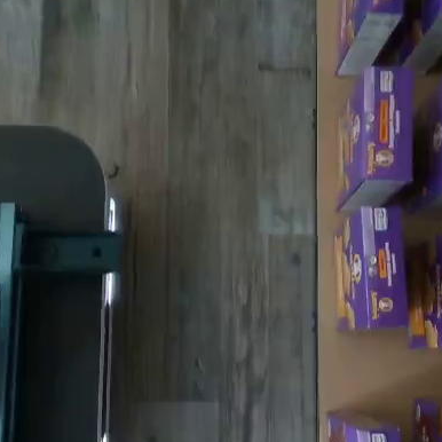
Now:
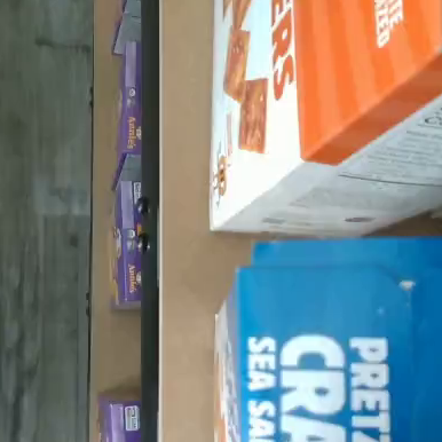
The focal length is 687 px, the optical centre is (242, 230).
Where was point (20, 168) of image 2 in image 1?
[246, 190]
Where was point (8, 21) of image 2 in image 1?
[234, 49]
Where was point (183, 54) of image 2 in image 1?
out of view
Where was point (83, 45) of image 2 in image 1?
[303, 67]
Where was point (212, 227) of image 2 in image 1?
out of view
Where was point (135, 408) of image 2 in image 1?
[382, 435]
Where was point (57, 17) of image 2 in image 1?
[279, 42]
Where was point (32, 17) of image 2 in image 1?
[256, 44]
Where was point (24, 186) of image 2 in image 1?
[250, 206]
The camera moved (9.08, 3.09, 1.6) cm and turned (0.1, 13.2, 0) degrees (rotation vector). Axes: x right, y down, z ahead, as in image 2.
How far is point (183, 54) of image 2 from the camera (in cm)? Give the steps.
In image 1: out of view, so can't triangulate
Estimated depth ≈ 34.4 cm
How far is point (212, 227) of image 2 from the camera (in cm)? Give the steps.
In image 1: out of view, so can't triangulate
Estimated depth ≈ 32.8 cm
